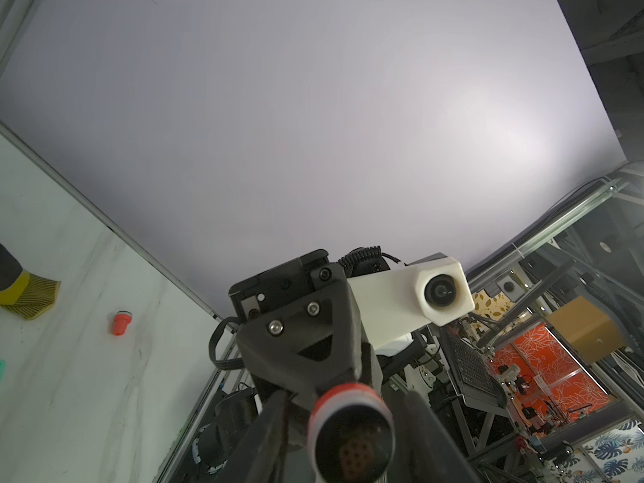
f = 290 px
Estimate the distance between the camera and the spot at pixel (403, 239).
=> 690 mm.
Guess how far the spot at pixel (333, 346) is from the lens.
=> 118 mm.
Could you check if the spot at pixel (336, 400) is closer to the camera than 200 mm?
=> Yes.
